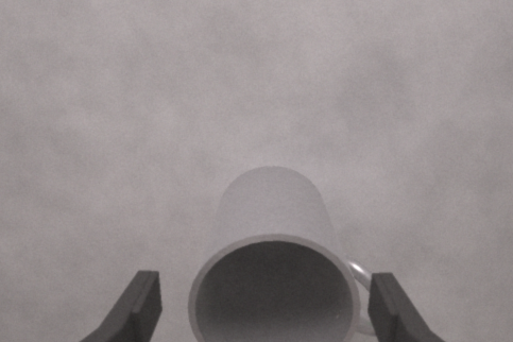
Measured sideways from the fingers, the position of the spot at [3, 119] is 16 centimeters to the left.
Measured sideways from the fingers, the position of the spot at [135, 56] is 8 centimeters to the left.
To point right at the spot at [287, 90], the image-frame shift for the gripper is up.
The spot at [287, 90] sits 22 centimeters from the camera.
